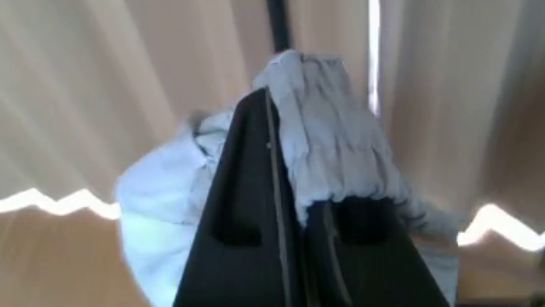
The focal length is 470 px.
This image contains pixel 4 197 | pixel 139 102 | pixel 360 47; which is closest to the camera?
pixel 360 47

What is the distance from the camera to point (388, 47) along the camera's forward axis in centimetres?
64.8

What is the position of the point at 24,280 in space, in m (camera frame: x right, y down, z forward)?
(-0.710, 0.364, 1.318)

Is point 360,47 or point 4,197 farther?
point 4,197

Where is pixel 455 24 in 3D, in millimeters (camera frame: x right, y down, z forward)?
(251, -177, 640)

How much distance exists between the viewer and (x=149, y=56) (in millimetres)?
769

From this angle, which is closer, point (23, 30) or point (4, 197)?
point (23, 30)

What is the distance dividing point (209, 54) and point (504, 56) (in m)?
0.444

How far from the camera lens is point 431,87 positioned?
2.403 feet

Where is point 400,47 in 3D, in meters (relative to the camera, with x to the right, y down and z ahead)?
(0.179, -0.150, 0.658)

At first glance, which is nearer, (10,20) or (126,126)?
(10,20)

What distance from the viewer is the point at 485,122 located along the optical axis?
0.799 metres

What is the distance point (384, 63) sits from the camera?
0.673 metres

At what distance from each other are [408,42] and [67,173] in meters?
0.890

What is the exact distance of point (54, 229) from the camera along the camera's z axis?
1.392 metres

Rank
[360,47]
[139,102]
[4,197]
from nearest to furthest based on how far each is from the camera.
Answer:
[360,47] → [139,102] → [4,197]

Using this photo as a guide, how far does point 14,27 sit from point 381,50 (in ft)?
1.950

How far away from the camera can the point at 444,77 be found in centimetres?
71.6

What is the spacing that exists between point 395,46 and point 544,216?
0.611 meters

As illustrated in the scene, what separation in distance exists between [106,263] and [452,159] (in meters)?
0.953

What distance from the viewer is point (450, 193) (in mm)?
980

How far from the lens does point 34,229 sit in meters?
1.405

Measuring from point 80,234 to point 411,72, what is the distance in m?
1.084
